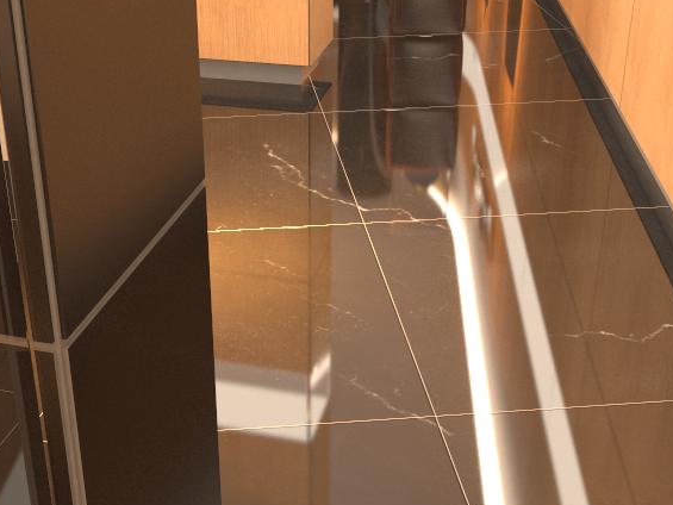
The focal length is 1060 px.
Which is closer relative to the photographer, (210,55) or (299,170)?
(299,170)

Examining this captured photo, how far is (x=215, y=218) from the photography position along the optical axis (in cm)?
334

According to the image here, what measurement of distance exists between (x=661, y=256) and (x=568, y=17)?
8.26 feet

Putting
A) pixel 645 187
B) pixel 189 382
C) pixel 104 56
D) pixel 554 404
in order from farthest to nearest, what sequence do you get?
pixel 645 187
pixel 554 404
pixel 189 382
pixel 104 56

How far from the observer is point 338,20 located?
5.38m

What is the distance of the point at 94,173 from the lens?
1.00 metres

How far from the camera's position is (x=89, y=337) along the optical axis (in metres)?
1.04

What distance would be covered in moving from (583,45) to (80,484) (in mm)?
4309

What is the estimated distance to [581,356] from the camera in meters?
2.68

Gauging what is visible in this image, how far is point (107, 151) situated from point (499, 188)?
2.65 meters

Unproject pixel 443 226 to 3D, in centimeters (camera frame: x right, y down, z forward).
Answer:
(33, -8, 331)

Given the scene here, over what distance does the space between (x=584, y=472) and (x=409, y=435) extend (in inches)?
14.8

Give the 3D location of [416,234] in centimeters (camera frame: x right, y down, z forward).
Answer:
(24, -6, 326)

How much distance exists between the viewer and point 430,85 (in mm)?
4493

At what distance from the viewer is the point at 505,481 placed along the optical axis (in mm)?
2255

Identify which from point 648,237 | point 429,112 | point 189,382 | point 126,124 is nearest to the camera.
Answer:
point 126,124

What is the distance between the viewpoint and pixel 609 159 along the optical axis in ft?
12.4

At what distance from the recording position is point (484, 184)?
359cm

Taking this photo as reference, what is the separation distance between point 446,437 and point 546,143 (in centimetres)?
181

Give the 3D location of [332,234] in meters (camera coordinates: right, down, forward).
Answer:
(-0.01, -0.06, 3.26)

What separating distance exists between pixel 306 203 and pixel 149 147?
7.62 ft

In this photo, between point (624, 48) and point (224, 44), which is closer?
point (624, 48)

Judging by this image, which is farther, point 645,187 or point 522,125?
point 522,125
